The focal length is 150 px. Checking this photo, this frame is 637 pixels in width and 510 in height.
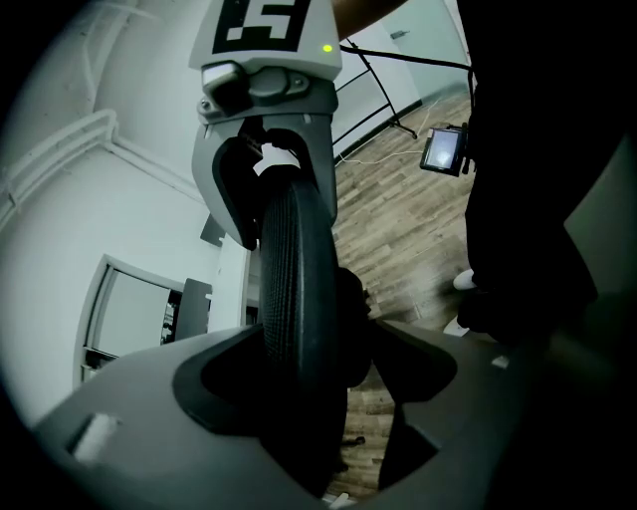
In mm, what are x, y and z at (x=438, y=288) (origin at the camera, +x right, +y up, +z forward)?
(781, -233, 807)

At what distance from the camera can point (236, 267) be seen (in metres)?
0.986

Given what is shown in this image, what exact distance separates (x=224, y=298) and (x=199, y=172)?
110.3 centimetres

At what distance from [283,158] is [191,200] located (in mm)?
1272

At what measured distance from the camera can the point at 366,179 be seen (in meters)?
1.500

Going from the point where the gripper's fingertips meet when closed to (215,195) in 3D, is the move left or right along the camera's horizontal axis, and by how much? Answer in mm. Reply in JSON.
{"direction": "left", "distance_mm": 88}

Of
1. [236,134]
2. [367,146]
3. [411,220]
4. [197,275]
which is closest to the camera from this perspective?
[236,134]

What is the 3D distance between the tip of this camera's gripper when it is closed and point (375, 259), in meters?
1.135

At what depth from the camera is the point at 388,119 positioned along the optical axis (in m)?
1.447

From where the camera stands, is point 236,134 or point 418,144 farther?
point 418,144

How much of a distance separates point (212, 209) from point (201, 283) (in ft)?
4.679

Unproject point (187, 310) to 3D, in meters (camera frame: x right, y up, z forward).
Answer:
(-1.039, -0.463, 0.935)

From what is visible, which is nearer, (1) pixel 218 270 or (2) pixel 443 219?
(2) pixel 443 219

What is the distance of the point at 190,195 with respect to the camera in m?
1.463

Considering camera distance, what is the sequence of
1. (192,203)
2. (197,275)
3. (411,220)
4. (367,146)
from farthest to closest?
(367,146) → (192,203) → (197,275) → (411,220)

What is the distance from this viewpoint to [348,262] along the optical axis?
130.9 cm

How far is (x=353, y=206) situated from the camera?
58.89 inches

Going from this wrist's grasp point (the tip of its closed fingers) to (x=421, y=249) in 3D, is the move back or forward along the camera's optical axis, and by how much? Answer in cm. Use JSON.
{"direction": "forward", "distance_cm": 83.6}

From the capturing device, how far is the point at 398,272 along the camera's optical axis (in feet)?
3.288

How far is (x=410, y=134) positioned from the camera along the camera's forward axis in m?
1.287

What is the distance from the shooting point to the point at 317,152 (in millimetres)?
99

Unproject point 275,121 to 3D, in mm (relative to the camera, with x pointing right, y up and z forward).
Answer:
(-31, 97, 88)

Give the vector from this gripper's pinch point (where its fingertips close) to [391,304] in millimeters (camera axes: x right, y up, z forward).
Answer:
(508, -310, 848)

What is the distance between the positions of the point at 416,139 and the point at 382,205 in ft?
3.023

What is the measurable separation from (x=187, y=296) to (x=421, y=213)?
6.522 ft

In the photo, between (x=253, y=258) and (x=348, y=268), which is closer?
(x=348, y=268)

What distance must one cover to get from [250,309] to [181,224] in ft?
4.078
